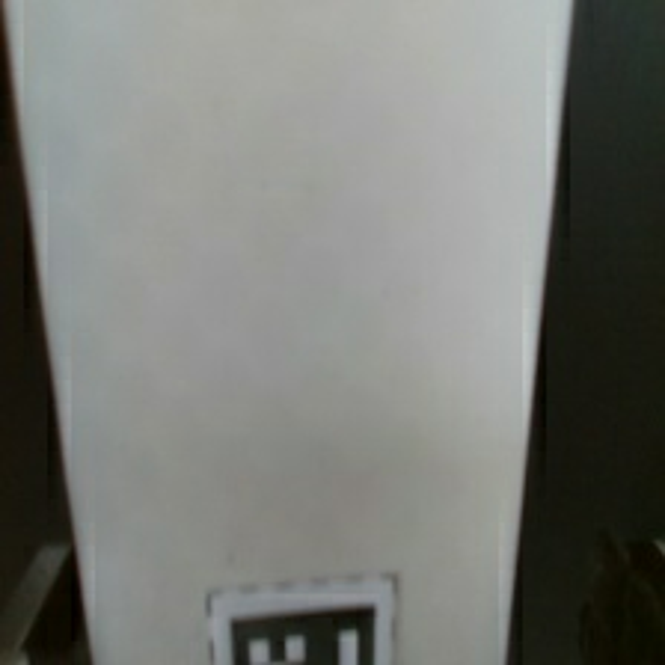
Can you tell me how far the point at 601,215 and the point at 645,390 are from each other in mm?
75

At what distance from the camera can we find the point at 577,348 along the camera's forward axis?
0.917 feet

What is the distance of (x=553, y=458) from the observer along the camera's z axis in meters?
0.287

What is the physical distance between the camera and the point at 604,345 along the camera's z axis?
28.3 cm

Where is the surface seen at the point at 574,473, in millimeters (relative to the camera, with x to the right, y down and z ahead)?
(147, 51, 292)

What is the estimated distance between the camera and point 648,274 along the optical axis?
28.1 cm

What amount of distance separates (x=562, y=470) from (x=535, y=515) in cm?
2.2

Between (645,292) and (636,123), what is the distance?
0.059 meters

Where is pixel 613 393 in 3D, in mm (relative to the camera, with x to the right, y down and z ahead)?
(169, 23, 288)

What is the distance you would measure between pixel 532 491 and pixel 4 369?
0.285 meters

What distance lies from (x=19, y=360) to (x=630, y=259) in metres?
0.326

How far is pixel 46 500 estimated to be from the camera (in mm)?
229

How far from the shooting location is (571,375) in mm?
281

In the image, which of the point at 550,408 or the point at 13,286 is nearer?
the point at 13,286

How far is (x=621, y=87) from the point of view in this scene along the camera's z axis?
0.257 metres

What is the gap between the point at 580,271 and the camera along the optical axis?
272 mm

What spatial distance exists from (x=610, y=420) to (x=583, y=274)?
5.9cm

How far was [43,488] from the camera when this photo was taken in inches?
8.96

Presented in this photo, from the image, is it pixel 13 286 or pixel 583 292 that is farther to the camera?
pixel 583 292

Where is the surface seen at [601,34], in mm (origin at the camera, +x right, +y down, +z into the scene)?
(140, -87, 249)
